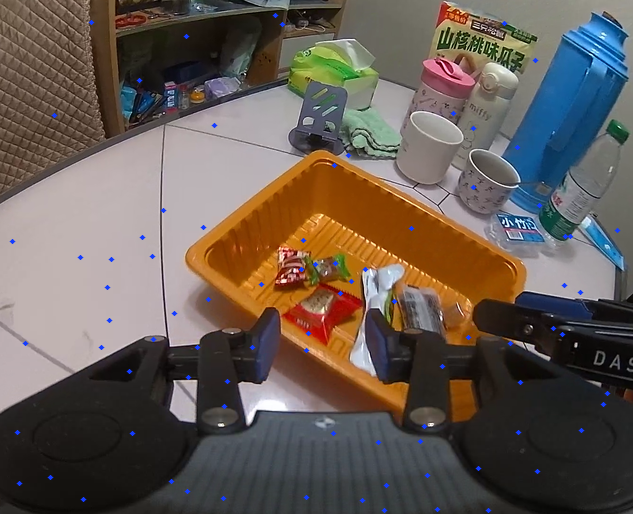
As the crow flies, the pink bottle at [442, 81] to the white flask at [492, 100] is 8 centimeters.
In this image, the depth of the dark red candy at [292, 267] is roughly 35 centimeters.
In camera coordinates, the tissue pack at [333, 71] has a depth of 54 centimeters.
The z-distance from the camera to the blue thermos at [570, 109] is 36 centimeters.
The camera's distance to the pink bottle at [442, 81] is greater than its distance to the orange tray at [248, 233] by 15 centimeters.
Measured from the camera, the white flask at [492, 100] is 45 centimeters away.
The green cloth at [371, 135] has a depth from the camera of 50 centimeters.
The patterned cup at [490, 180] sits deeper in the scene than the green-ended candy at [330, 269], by 7 centimeters.
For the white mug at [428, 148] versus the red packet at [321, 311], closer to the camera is the red packet.
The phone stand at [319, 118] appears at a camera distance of 47 centimeters.
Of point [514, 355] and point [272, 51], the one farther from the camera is point [272, 51].
